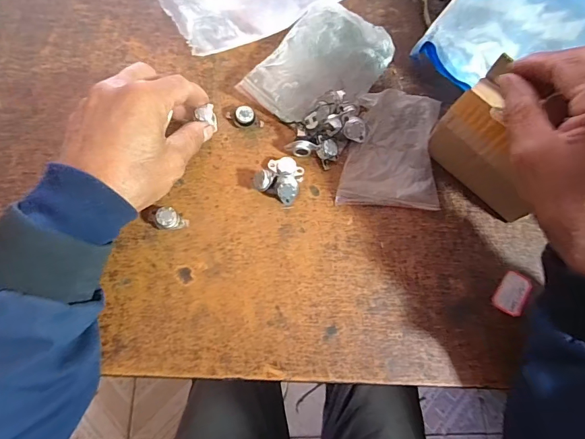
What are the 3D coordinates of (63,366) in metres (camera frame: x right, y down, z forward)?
(-0.148, 0.095, 0.255)

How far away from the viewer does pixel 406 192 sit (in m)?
0.346

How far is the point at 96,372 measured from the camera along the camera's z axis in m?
0.284

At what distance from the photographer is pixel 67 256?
9.39 inches

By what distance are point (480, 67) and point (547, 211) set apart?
0.201 metres

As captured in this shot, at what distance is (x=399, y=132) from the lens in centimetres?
36.4

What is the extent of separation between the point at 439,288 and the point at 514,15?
0.280 m

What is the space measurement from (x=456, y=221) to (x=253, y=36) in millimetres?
251

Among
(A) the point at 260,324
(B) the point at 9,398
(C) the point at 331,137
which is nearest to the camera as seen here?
(B) the point at 9,398

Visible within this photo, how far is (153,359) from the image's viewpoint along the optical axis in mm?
293

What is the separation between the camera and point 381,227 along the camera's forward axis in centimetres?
34.1

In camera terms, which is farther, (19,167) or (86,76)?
(86,76)

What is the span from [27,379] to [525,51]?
485 millimetres

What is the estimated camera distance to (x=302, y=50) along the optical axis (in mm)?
371

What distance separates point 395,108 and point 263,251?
0.177 metres

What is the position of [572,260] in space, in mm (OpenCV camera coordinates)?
(165, 24, 233)

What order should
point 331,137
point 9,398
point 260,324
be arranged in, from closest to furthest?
point 9,398, point 260,324, point 331,137

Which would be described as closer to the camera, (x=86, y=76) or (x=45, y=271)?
(x=45, y=271)

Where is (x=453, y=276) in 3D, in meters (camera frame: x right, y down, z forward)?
(0.135, 0.048, 0.331)

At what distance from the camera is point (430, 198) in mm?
348

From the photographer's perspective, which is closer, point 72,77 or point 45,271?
point 45,271

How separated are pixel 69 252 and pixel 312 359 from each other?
183 millimetres

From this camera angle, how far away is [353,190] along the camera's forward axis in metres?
0.342
